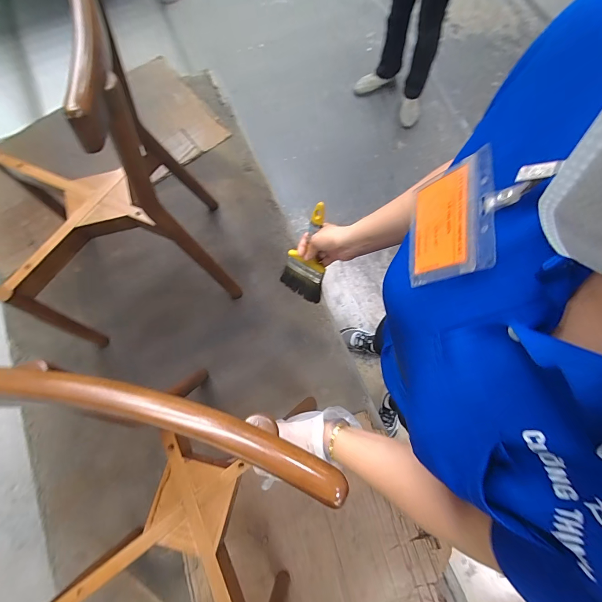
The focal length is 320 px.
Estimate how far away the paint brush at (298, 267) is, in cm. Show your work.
Opposite edges: (320, 201), (307, 301)
True size across the view ~ 21.4 cm
Size in the image = sqrt((320 - 307)**2 + (301 - 201)**2) = 101 px
Depth = focal length * true size / size in the image = 320 * 21.4 / 101 = 67.8 cm
